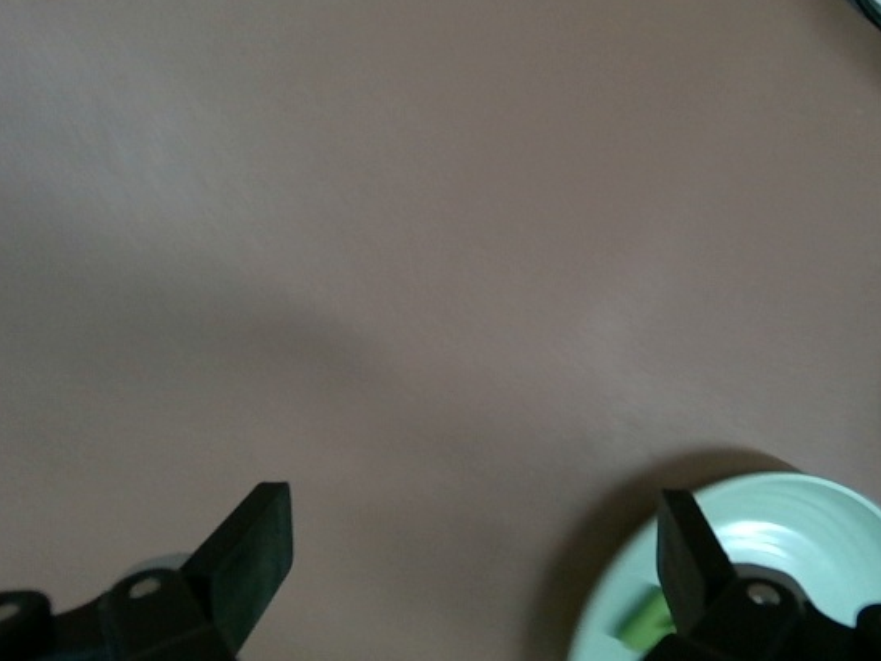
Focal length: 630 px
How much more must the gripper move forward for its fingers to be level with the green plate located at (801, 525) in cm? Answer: 14.2 centimeters
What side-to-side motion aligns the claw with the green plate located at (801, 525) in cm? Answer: Right: 15.5 centimeters
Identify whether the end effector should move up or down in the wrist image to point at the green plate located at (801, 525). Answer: Down
